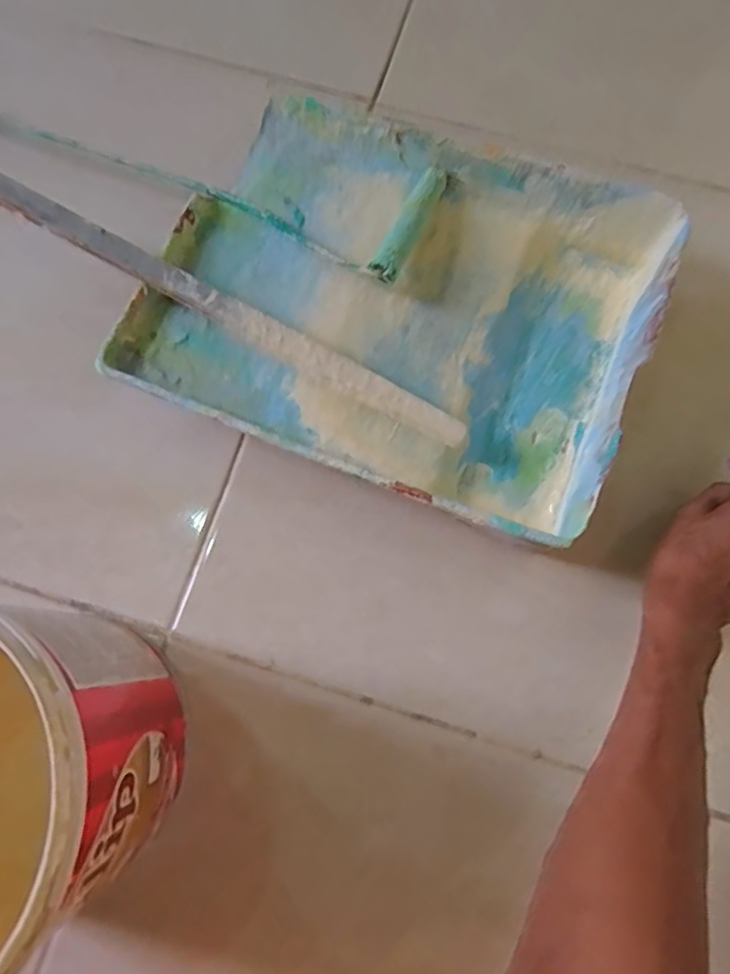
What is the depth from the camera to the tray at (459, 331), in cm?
46.5
